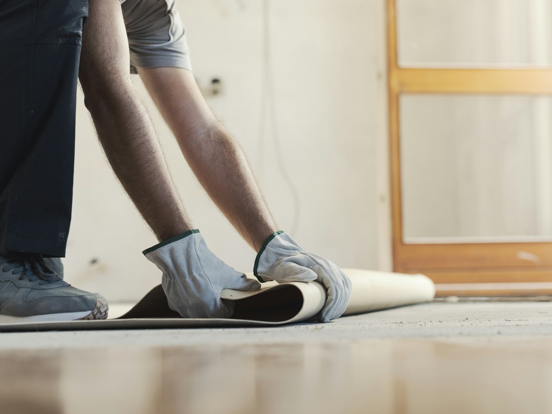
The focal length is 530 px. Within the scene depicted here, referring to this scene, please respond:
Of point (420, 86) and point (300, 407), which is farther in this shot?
point (420, 86)

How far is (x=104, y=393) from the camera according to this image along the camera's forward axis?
30 cm

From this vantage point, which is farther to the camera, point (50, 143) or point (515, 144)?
point (515, 144)

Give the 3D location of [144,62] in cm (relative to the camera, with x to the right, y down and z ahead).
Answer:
(-31, -34, 123)

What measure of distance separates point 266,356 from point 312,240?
8.33ft

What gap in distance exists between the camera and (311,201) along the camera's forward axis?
297cm

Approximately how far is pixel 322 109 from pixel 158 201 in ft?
7.37

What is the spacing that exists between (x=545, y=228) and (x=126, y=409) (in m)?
3.12

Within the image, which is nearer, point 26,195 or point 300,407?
point 300,407

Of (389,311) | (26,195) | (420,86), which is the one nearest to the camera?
(26,195)

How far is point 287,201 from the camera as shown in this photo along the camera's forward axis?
296 centimetres

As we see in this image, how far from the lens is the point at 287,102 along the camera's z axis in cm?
301

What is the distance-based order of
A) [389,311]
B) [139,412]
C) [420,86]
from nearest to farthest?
[139,412], [389,311], [420,86]

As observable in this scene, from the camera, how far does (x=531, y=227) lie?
2.97m

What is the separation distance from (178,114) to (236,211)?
294 millimetres

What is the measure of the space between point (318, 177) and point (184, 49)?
1805mm

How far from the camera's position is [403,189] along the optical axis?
2.96m

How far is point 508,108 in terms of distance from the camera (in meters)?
2.98

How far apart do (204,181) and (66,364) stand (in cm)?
75

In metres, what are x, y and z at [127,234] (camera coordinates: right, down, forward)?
(-0.82, 0.15, 2.89)

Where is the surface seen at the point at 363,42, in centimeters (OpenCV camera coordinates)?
(50, -95, 303)

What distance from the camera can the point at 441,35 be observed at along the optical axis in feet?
9.80

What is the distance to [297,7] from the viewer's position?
303 centimetres
